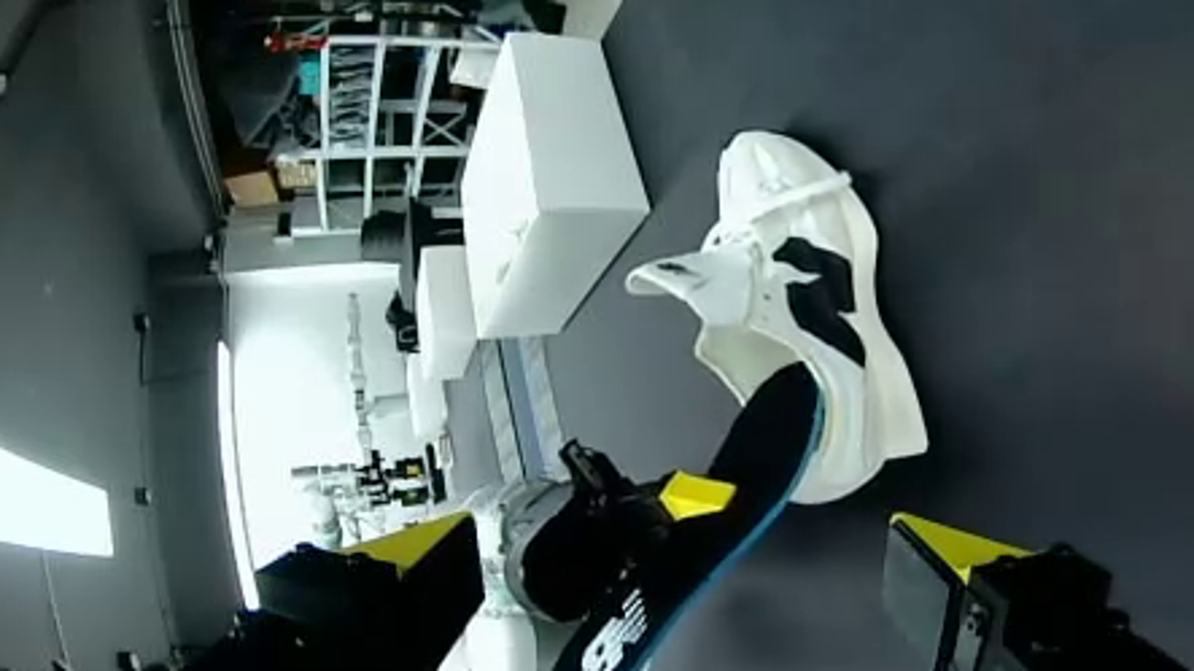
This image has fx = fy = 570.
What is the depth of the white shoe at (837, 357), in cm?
39.7
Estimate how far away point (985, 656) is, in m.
0.063
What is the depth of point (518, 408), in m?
1.284
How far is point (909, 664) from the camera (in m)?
0.367
